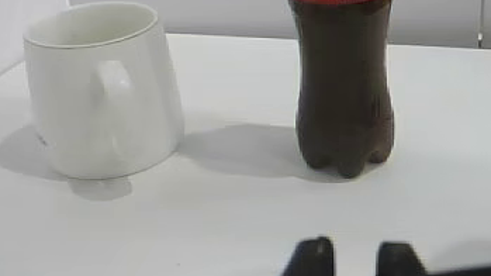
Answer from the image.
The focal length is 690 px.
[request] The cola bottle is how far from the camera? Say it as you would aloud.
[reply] Sixteen inches
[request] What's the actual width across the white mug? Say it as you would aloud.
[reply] Three inches
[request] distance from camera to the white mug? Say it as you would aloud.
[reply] Sixteen inches
